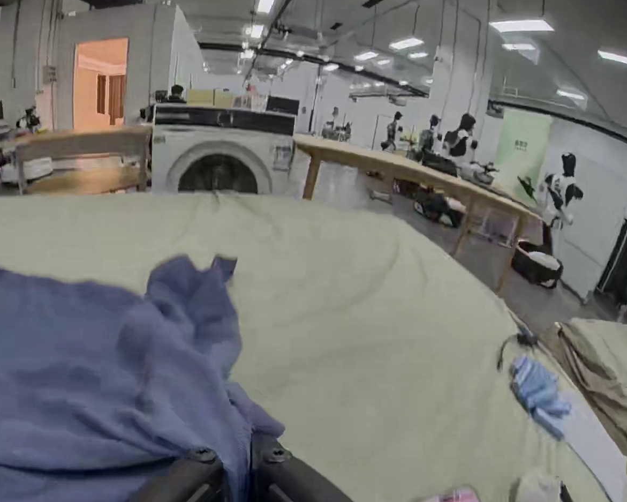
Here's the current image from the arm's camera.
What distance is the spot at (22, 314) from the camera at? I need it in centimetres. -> 20.5 cm, roughly.
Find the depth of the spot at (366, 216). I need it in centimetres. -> Roughly 97.5 cm.
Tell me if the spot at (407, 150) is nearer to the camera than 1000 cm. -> Yes.
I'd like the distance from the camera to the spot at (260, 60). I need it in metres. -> Looks like 6.648 m.
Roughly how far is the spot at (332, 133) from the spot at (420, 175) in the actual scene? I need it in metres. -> About 6.703 m apart.
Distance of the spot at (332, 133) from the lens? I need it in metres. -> Its depth is about 7.605 m.
